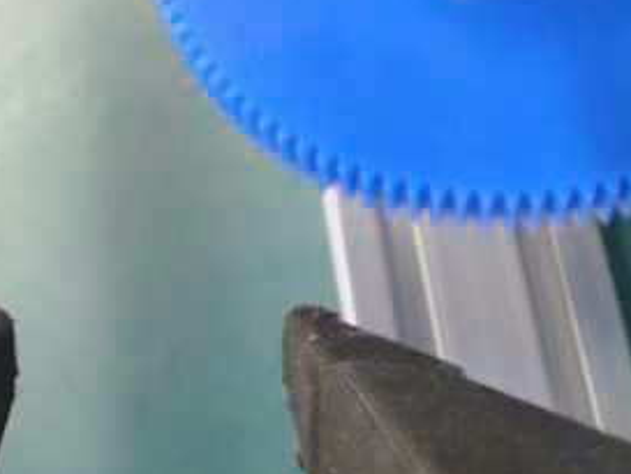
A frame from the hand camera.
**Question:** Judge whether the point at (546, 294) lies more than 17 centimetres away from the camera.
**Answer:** Yes

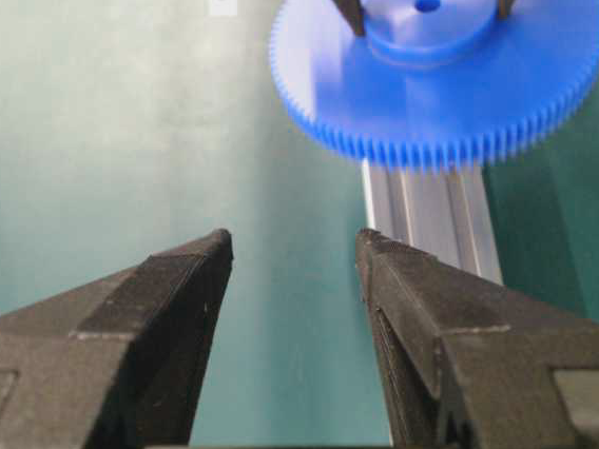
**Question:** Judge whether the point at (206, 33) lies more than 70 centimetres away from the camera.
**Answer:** No

